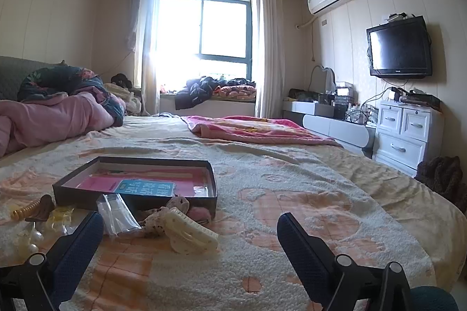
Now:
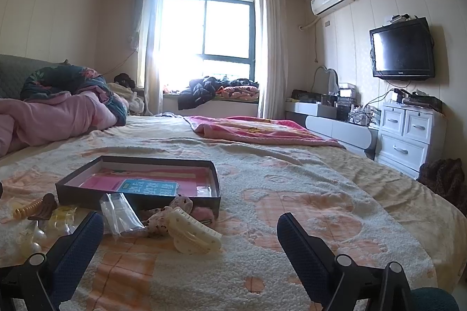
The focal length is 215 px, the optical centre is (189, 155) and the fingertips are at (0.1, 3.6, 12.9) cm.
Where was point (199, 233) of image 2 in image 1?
[195, 233]
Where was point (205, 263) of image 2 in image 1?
[201, 262]
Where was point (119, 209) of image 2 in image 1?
[116, 209]
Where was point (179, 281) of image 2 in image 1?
[176, 281]
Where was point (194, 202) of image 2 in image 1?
[191, 203]
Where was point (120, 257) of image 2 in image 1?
[117, 257]
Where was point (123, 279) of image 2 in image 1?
[120, 279]
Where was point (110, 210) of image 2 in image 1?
[107, 210]
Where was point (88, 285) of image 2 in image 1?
[85, 286]
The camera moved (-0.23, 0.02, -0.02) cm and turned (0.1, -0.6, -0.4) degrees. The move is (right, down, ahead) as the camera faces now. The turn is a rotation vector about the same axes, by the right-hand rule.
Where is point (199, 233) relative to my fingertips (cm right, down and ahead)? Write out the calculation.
Match in image 1: (195, 233)
Lens distortion: small
With the camera's turn undone = (195, 233) rotated by (-0.1, 0.6, 0.4) degrees = (197, 233)
Parallax in x = 197 − 199 = -2 px, too small to triangulate
Depth ≈ 24.6 cm
Right of the camera ≈ 1.1 cm
Down from the camera ≈ 9.3 cm
From the fingertips = (right, down, depth) − fingertips = (1.1, 9.3, 24.6) − (0.1, 3.6, 12.9) = (1.0, 5.7, 11.7) cm
Would closing now pinch that exact spot? no
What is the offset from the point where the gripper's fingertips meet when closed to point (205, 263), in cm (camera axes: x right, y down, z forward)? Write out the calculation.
Match in image 1: (201, 262)
Lens distortion: too large to triangulate
Depth ≈ 22.6 cm
Right of the camera ≈ 1.8 cm
Down from the camera ≈ 12.4 cm
From the fingertips = (right, down, depth) − fingertips = (1.8, 12.4, 22.6) − (0.1, 3.6, 12.9) = (1.7, 8.8, 9.7) cm
Would closing now pinch that exact spot? no
